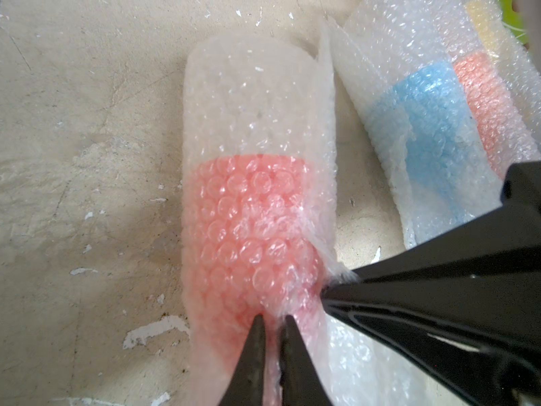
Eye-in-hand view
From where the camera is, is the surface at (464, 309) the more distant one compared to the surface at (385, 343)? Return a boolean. False
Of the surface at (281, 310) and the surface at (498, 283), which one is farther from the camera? The surface at (281, 310), it's more distant.
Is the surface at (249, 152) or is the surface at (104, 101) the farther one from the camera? The surface at (104, 101) is more distant.
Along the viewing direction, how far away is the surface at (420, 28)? Approximately 20.3 centimetres.
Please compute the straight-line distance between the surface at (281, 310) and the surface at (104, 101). 18.6 centimetres
